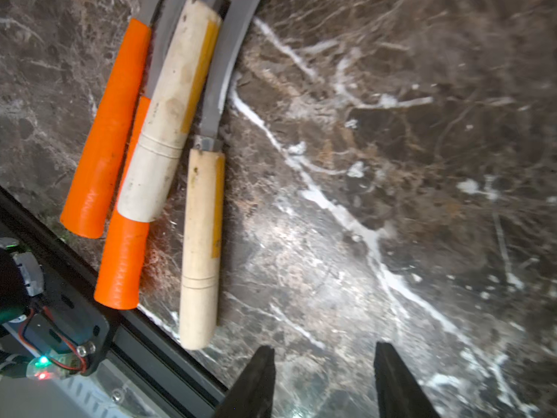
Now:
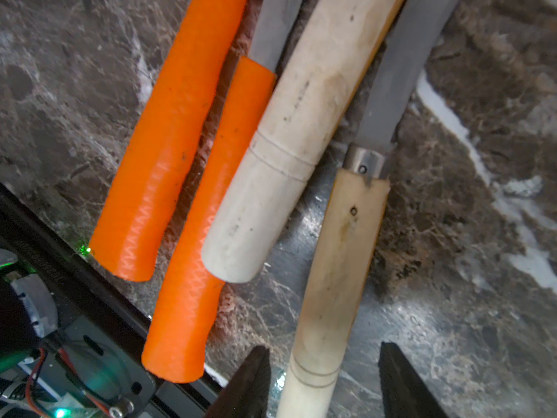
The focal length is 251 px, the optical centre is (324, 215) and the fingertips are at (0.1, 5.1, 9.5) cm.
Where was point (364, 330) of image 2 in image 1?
[235, 258]
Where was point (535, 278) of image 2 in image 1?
[318, 203]
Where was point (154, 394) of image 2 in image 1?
[110, 339]
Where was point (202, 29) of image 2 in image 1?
[117, 85]
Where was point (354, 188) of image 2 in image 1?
[194, 157]
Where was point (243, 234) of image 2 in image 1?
[135, 187]
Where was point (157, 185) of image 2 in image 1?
[99, 174]
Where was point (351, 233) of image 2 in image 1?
[196, 183]
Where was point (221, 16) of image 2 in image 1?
[127, 77]
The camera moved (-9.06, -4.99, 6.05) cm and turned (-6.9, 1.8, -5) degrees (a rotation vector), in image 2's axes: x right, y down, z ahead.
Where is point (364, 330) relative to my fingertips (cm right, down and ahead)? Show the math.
In image 1: (235, 258)
Lens distortion: small
Corrected for the turn = (235, 258) rotated by (6.9, -1.8, 5) degrees = (225, 220)
Parallax in x = 225 − 364 = -139 px
Pixels from centre = 225 − 324 = -99 px
Depth = (focal length × move right − pixels from centre × move ahead) ÷ parallax = (251 × (-9.06) − (-99) × 6.05) ÷ (-139) = (-2274.06 − (-598.95)) ÷ (-139) = -1675.11 ÷ (-139) = 12.1 cm
Right of the camera ≈ 1.9 cm
Down from the camera ≈ 5.1 cm
Offset = (right, down, depth) − fingertips = (1.9, 5.1, 12.1) − (0.1, 5.1, 9.5) = (1.8, 0.0, 2.6) cm
Is that point where the fingertips would close? no
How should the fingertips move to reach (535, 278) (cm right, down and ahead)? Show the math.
In image 1: (318, 203)
Lens distortion: small
Corrected for the turn = (318, 203) rotated by (6.9, -1.8, 5) degrees = (312, 172)
Parallax in x = 312 − 535 = -223 px
Pixels from centre = 312 − 324 = -12 px
Depth = (focal length × move right − pixels from centre × move ahead) ÷ parallax = (251 × (-9.06) − (-12) × 6.05) ÷ (-223) = (-2274.06 − (-72.6)) ÷ (-223) = -2201.46 ÷ (-223) = 9.9 cm
Right of the camera ≈ 8.3 cm
Down from the camera ≈ 2.3 cm
Offset = (right, down, depth) − fingertips = (8.3, 2.3, 9.9) − (0.1, 5.1, 9.5) = (8.2, -2.8, 0.4) cm
Is that point where the fingertips would close? no
